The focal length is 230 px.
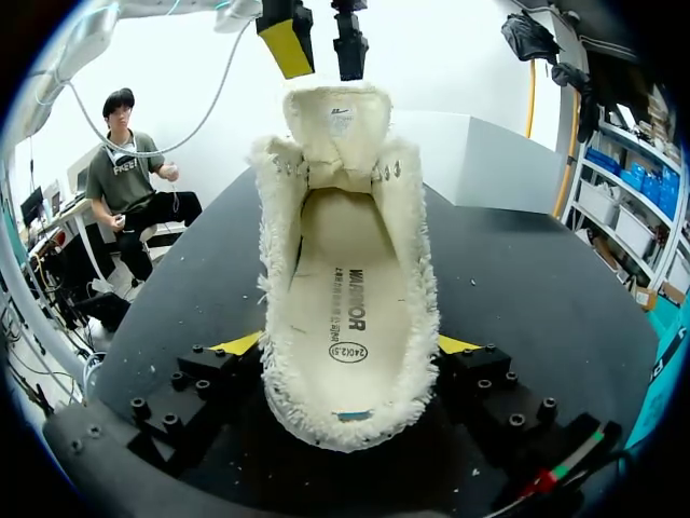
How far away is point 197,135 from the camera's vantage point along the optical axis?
1149 mm

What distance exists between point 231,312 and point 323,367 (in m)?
0.085

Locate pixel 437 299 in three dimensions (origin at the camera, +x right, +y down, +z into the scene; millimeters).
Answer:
(67, 31, 157)

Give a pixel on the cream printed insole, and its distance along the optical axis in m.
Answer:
[345,303], 0.121 m

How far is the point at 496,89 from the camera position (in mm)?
1010

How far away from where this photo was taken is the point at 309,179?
167 mm

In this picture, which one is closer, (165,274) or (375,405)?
(375,405)

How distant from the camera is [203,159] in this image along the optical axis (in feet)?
4.125

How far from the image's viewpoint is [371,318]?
0.370 ft

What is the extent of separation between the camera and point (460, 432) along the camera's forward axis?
7.7 centimetres

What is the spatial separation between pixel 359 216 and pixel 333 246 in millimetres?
32

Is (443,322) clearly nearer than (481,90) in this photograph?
Yes

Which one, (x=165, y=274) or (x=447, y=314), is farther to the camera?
(x=165, y=274)

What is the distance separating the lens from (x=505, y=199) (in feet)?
1.036

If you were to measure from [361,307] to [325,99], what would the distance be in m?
0.139

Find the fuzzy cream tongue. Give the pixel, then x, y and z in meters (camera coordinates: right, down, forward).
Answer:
[336,120], at (-0.007, -0.098, 0.143)

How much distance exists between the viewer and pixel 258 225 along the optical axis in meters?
0.243

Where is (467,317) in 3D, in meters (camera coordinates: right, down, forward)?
(0.086, 0.043, 0.142)

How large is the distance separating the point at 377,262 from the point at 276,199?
7.2cm
